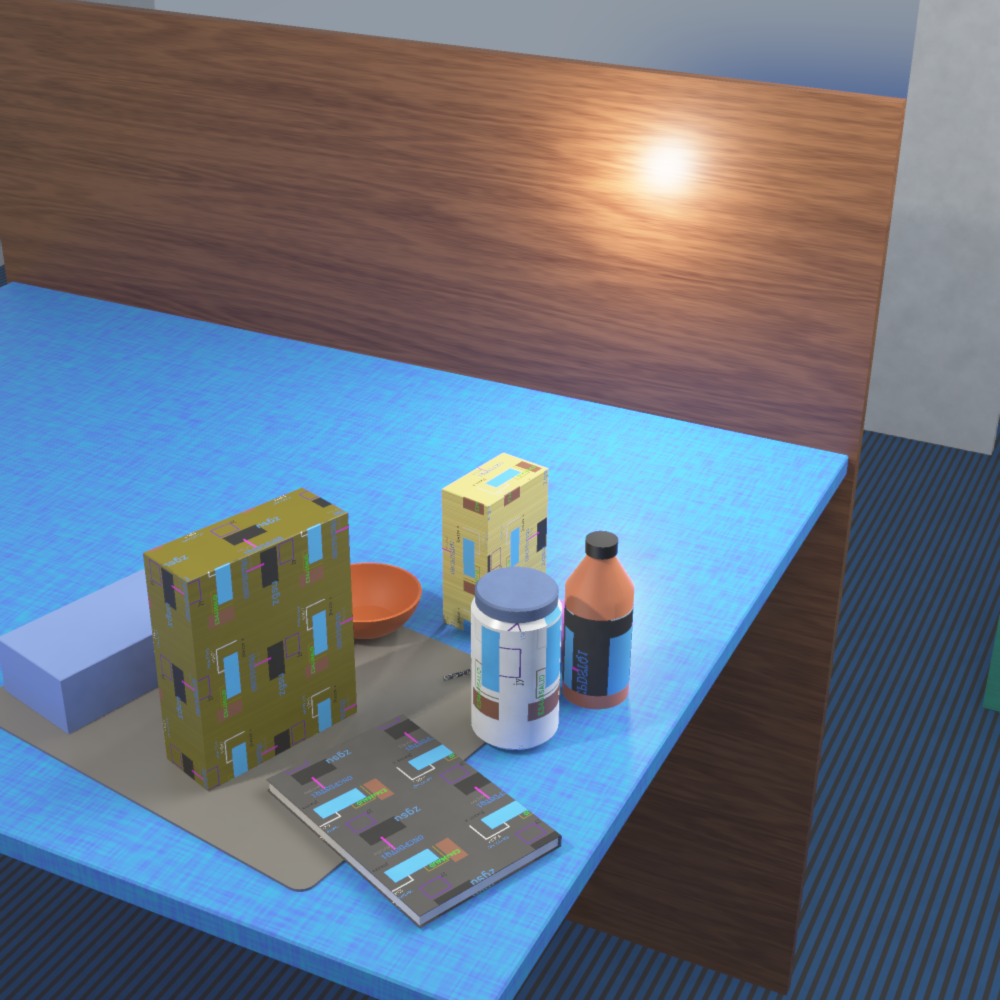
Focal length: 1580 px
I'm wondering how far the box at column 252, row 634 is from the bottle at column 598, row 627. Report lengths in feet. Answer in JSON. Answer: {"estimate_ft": 1.0}
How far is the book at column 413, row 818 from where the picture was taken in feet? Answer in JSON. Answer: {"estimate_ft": 4.3}
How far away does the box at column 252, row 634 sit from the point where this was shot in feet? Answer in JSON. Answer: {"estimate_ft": 4.4}
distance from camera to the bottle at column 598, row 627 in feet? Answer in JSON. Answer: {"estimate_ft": 4.7}
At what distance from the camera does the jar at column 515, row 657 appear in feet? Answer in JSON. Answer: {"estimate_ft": 4.5}
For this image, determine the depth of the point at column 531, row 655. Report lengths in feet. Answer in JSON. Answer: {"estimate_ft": 4.5}
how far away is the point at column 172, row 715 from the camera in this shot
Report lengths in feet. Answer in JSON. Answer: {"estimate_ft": 4.5}
